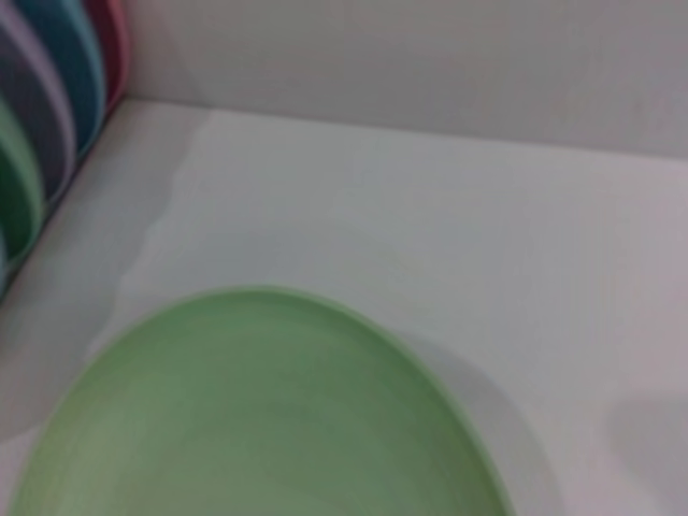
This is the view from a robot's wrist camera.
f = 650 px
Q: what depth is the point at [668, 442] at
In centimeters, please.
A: 26.9
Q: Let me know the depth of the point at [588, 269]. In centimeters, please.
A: 32.0
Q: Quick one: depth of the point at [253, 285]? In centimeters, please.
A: 34.5
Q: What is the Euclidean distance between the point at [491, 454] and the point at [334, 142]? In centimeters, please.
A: 20.6
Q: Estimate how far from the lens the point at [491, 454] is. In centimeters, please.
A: 27.5
